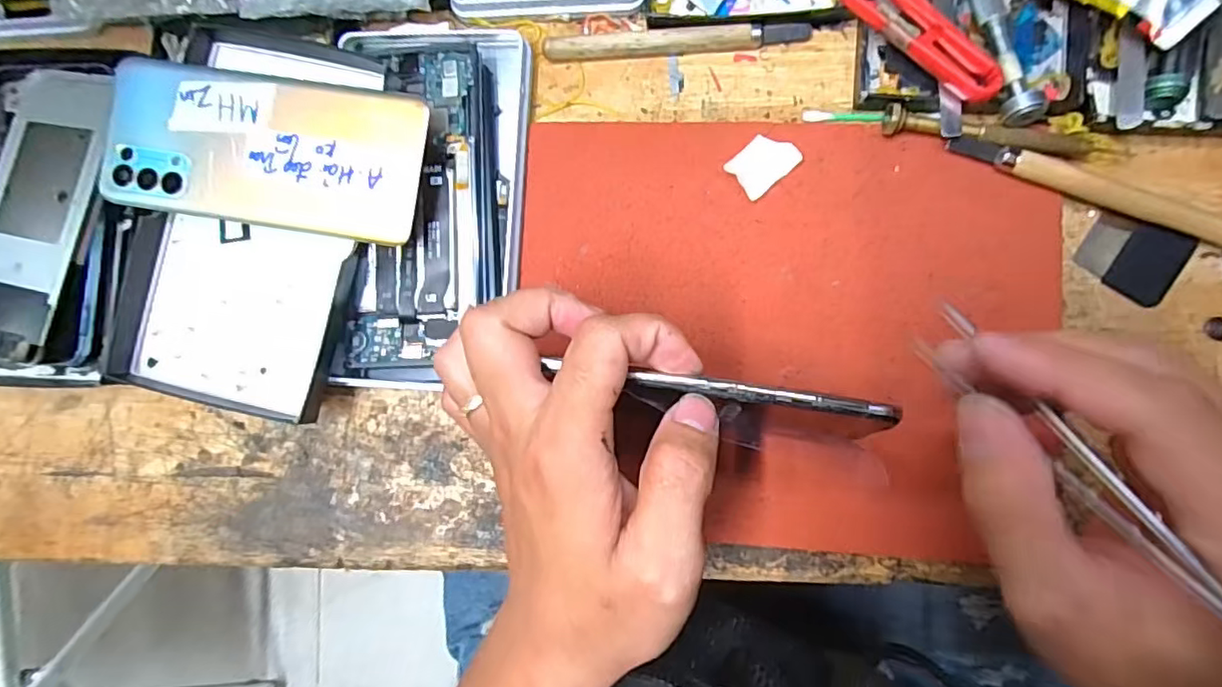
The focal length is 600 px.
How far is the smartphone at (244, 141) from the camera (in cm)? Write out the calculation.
Opposite edges: (108, 126), (421, 172)
Actual size across the view ≈ 14.8 cm
Apparent size = sqrt((421 - 108)^2 + (172 - 126)^2) = 316 px
Depth = focal length * actual size / apparent size = 600 * 14.8 / 316 = 28.1 cm
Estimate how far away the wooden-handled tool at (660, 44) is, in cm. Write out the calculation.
Opposite edges: (541, 51), (812, 31)
Actual size across the view ≈ 13.5 cm
Apparent size = sqrt((812 - 541)^2 + (51 - 31)^2) = 272 px
Depth = focal length * actual size / apparent size = 600 * 13.5 / 272 = 29.8 cm
